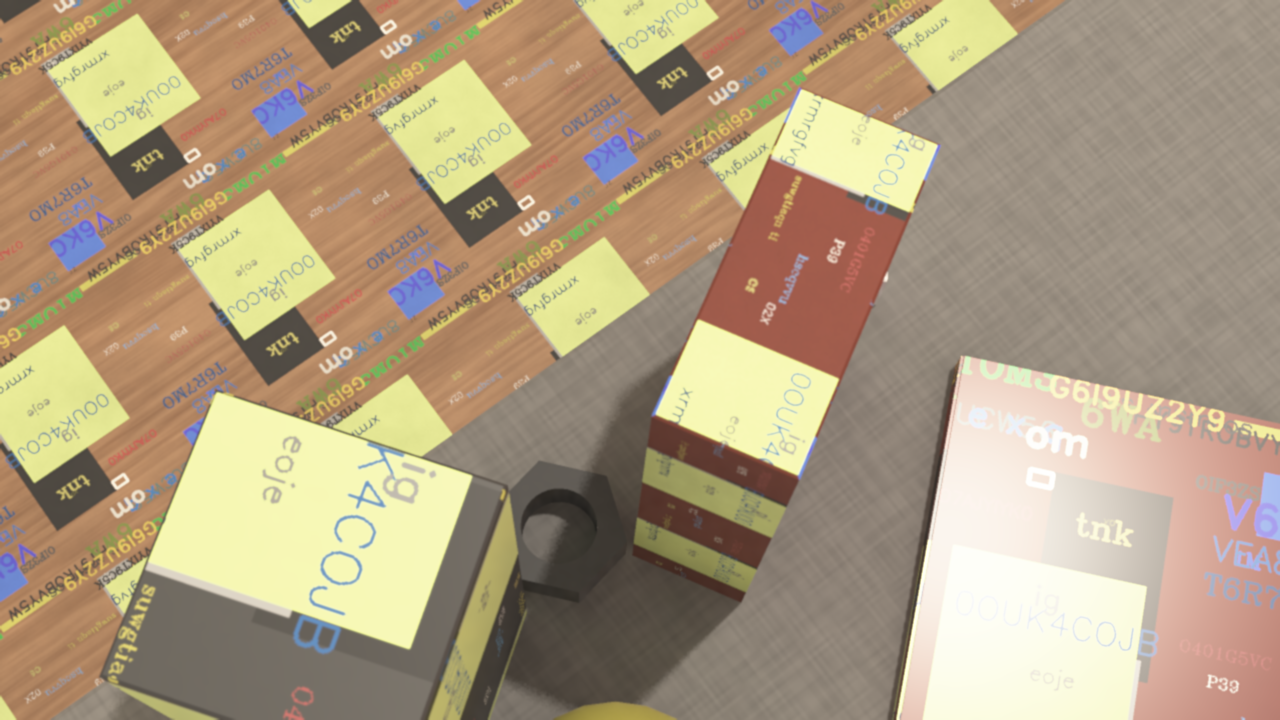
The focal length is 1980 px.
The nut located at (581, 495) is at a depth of 24.8 inches.
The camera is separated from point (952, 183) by 27.0 inches.
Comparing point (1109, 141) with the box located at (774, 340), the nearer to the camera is the box located at (774, 340).
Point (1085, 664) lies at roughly 24.7 inches from the camera.
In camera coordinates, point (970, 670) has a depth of 24.6 inches.
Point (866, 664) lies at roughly 25.1 inches from the camera.
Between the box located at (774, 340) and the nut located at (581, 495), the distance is 6.4 inches.
